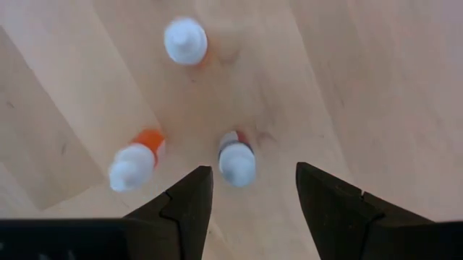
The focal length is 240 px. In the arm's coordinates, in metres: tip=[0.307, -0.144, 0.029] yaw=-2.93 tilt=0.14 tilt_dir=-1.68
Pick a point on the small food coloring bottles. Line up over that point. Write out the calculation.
Small food coloring bottles: pixel (236, 162)
Going straight down, the gripper lands at: (255, 170)
Error right in the image ≈ -0.009 m
Error up in the image ≈ 0.007 m
Image right, in the arm's axes = (cos(yaw), sin(yaw)) = (cos(-2.93), sin(-2.93)) = (-0.978, -0.210)
Image up, in the arm's axes = (-sin(yaw), cos(yaw)) = (0.210, -0.978)
Move = error right × image right + error up × image up = -0.009 × (-0.978, -0.210) + 0.007 × (0.210, -0.978) = (0.010, -0.005) m
Goal = tip + move = (0.307, -0.144) + (0.010, -0.005) = (0.317, -0.149) m
Distance to move = √(0.010² + (-0.005)²) = 0.011 m
Lined up already (within 0.02 m)? 0.011 < 0.02, so yes
